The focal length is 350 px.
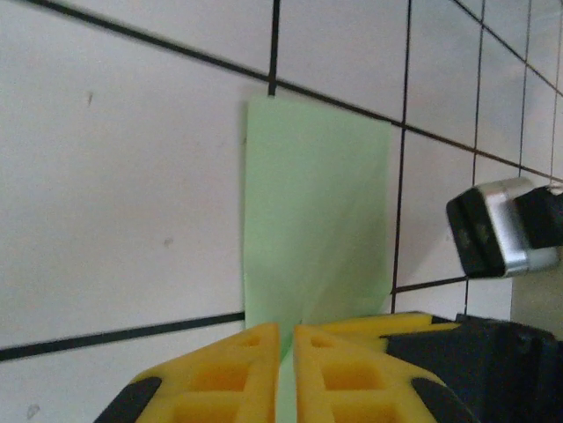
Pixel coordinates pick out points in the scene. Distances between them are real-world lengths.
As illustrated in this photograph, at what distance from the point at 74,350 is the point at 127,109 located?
78 millimetres

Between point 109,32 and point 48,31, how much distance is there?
0.017 meters

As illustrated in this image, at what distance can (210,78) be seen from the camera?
0.431ft

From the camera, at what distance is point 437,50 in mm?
231

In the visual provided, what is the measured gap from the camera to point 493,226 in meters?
0.148

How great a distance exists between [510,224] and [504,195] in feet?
0.041

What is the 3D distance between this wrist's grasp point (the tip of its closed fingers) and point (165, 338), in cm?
5.4

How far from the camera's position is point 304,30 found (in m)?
0.159

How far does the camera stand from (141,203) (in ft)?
0.386

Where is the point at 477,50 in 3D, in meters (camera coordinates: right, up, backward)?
(0.153, 0.126, -0.268)

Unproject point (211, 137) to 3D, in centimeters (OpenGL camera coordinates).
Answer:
(-2.6, 2.9, -13.3)

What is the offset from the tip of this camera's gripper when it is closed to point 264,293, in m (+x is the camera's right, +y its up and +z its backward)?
(-0.008, -0.001, -0.057)

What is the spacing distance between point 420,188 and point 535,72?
24.5 centimetres

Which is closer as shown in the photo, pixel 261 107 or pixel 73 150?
pixel 73 150

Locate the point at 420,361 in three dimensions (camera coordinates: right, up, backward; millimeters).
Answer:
(47, -49, -115)

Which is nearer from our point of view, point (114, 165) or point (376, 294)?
point (114, 165)

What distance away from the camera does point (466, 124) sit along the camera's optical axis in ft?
0.858

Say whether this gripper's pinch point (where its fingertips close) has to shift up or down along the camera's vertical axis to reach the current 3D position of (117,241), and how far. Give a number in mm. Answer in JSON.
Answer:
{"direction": "up", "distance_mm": 25}

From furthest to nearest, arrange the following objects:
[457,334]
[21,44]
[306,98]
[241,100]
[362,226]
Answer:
1. [362,226]
2. [306,98]
3. [241,100]
4. [457,334]
5. [21,44]

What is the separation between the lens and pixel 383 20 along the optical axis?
0.194 metres

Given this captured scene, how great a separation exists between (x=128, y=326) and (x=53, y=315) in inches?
0.91

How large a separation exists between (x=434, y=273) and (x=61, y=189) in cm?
22.5

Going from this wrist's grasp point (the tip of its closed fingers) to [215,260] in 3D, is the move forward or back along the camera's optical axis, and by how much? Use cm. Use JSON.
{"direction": "forward", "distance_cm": 4.2}

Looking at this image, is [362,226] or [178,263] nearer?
[178,263]

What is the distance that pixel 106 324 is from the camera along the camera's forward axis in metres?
0.113

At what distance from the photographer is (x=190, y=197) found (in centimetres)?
12.9

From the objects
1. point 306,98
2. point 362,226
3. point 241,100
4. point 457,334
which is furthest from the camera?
point 362,226
